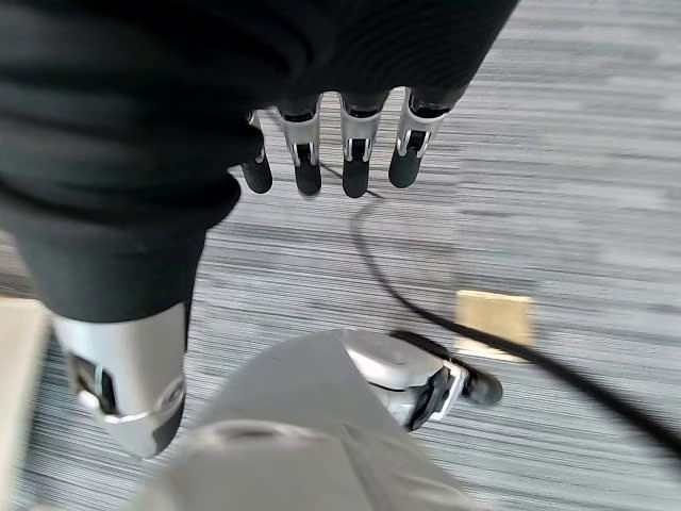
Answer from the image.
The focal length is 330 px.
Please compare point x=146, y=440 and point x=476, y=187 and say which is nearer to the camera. Point x=146, y=440.
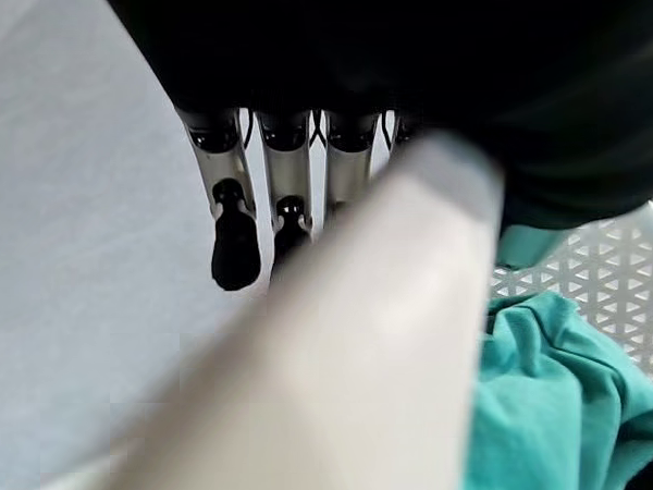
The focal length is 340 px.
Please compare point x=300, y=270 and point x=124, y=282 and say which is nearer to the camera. Point x=300, y=270.
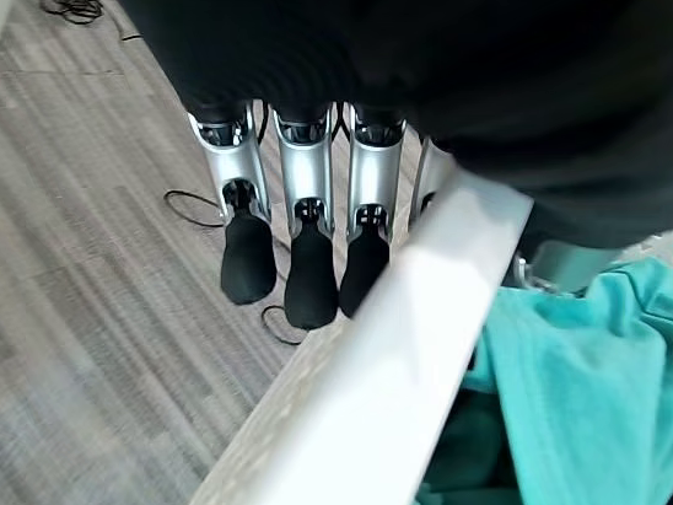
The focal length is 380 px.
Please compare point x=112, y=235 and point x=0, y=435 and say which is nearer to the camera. Point x=0, y=435.
